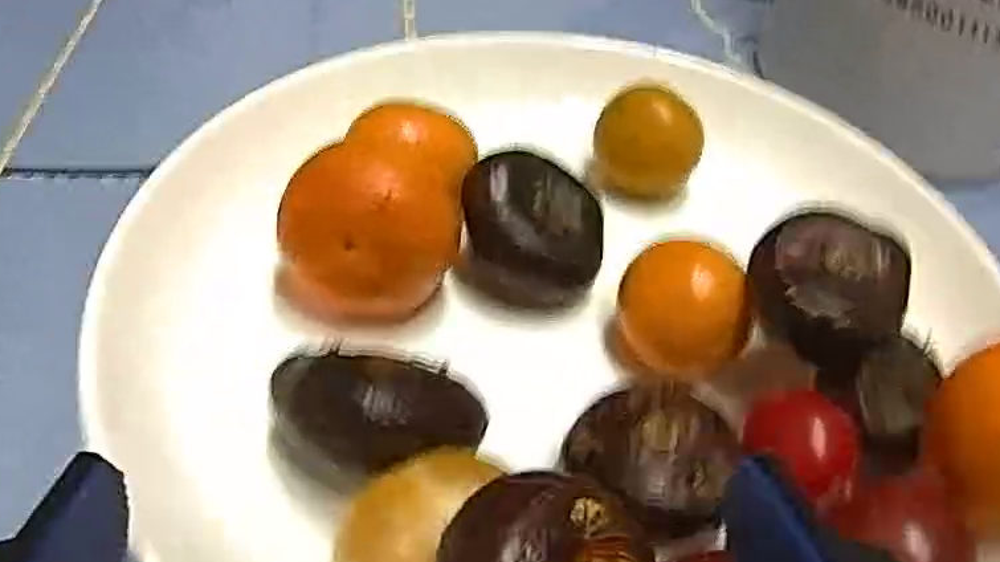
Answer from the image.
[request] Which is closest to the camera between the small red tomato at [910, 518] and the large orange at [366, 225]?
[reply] the small red tomato
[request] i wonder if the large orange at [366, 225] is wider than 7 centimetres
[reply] no
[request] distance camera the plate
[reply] approx. 20.0 centimetres
